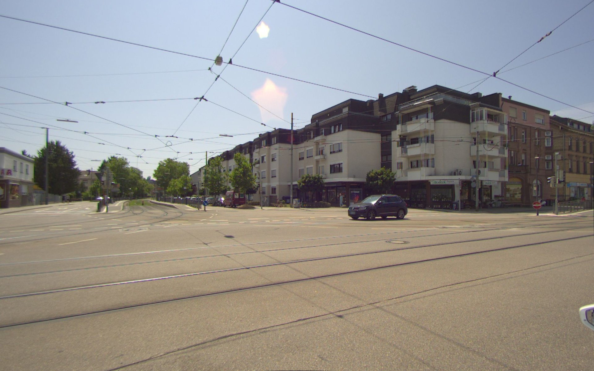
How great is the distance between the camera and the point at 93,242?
9036mm

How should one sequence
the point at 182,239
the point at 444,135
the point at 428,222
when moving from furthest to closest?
the point at 444,135 > the point at 428,222 > the point at 182,239

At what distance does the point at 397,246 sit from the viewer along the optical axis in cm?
860

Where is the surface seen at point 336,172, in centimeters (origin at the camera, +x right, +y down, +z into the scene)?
(519, -210, 4283)

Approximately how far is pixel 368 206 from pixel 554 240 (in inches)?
433

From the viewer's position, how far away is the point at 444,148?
35.5 metres

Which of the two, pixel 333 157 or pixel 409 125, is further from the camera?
pixel 333 157

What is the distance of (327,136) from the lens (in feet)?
147

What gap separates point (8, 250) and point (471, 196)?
136ft

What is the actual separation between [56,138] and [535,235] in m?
99.1

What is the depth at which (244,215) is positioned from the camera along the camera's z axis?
20.2 m

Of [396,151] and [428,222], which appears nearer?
[428,222]

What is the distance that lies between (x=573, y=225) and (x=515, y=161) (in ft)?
107

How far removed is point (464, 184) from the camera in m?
37.6

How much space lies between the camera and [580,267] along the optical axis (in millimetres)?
5969

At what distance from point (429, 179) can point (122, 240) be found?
109ft

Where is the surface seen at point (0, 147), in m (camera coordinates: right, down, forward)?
(-35.54, -4.56, 36.24)

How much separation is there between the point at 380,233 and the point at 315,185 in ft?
94.1

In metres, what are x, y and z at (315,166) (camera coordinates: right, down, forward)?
(2.47, -3.09, 46.93)

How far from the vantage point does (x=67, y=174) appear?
7756cm

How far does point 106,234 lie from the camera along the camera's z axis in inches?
413

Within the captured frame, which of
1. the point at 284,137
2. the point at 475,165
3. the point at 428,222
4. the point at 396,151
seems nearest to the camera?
the point at 428,222

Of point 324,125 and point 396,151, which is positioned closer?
point 396,151
